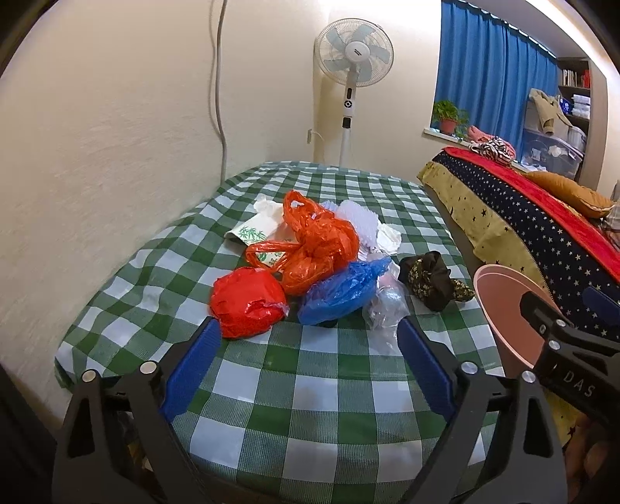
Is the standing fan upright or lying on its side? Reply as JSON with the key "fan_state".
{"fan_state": "upright"}

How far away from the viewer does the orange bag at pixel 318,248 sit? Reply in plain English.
The depth is 24.2 cm.

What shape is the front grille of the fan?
Round, like a circle

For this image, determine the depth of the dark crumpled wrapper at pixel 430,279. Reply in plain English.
23.0 cm, roughly.

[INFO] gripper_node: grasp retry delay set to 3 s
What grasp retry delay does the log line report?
3 s

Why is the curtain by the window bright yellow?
The curtain is actually blue, not yellow.

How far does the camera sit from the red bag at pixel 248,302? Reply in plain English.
The depth is 19.6 cm.

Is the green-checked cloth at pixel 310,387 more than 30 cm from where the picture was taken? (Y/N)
N

